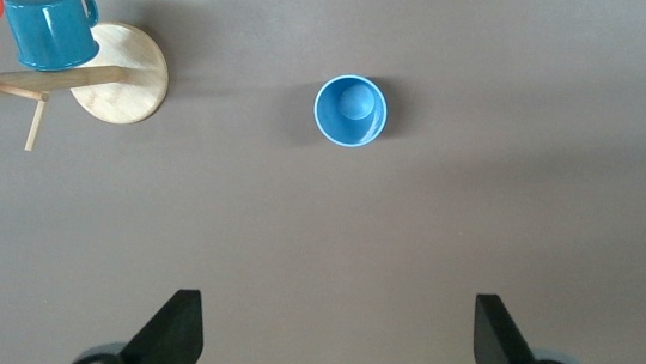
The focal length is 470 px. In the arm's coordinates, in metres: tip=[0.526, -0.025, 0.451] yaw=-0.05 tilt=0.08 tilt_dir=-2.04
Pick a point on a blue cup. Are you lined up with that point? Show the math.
Blue cup: pixel (49, 20)
Spot straight below the gripper: (371, 138)
Error right in the picture ≈ -0.301 m
Error up in the picture ≈ 0.142 m
Picture right, in the arm's axes = (cos(yaw), sin(yaw)) = (cos(-0.05), sin(-0.05)) = (0.999, -0.050)
Picture up, in the arm's axes = (-sin(yaw), cos(yaw)) = (0.050, 0.999)
Move = error right * picture right + error up * picture up = -0.301 * (0.999, -0.050) + 0.142 * (0.050, 0.999) = (-0.294, 0.157) m
New position = tip + move = (0.526, -0.025) + (-0.294, 0.157) = (0.232, 0.132) m
Distance to move = sqrt((-0.294)^2 + 0.157^2) = 0.333 m
Lined up (within 0.02 m)? 0.333 >= 0.02, so no
